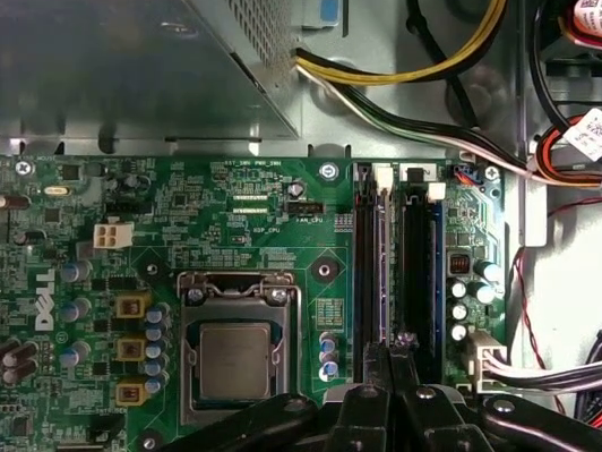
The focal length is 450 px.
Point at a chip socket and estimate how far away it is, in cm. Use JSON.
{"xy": [234, 350], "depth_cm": 19.0}
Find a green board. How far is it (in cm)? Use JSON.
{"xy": [205, 214], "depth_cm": 19.7}
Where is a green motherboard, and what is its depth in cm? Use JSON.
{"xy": [177, 290], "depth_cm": 19.3}
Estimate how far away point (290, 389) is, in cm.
19.2
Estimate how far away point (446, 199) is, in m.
0.201
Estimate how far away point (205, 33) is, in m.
0.072
